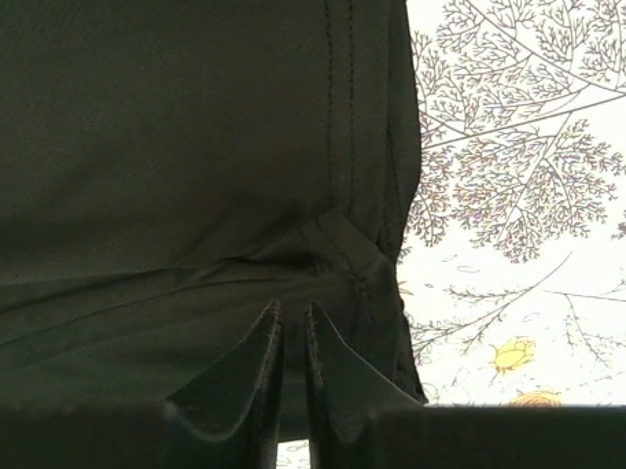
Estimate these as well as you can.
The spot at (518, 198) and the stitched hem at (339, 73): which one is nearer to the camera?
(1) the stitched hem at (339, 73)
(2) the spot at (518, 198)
(1) the stitched hem at (339, 73)

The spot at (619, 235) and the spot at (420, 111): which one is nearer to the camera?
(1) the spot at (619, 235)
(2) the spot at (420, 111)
(2) the spot at (420, 111)

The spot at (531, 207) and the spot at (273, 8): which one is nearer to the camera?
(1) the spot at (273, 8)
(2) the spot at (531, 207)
(1) the spot at (273, 8)

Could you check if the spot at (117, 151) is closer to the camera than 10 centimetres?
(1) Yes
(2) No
(2) No

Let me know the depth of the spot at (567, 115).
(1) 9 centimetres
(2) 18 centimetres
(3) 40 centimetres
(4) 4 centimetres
(2) 18 centimetres

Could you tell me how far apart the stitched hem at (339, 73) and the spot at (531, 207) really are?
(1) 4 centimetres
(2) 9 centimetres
(2) 9 centimetres

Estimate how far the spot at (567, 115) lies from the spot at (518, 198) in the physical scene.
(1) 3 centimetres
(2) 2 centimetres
(1) 3 centimetres

